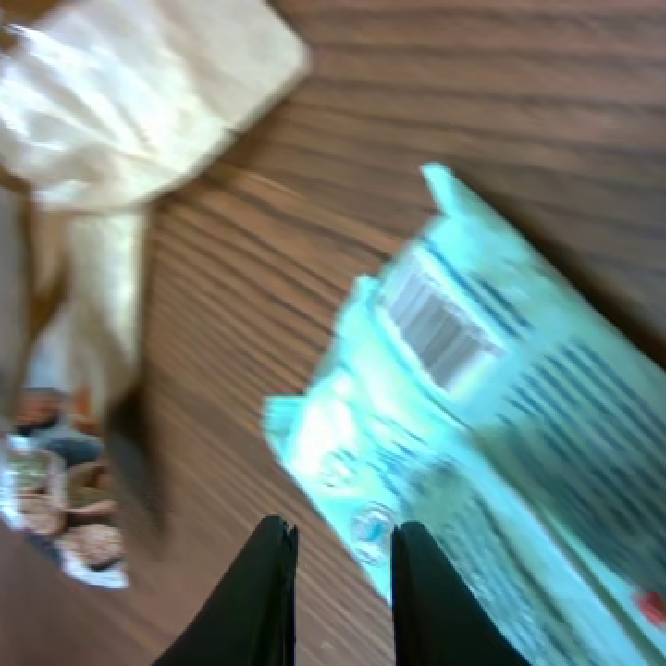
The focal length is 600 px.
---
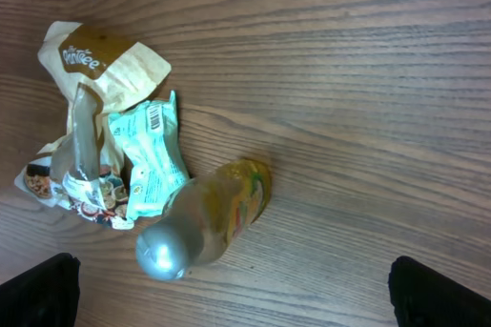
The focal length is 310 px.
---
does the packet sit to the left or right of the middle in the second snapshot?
left
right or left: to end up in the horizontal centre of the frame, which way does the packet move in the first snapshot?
left
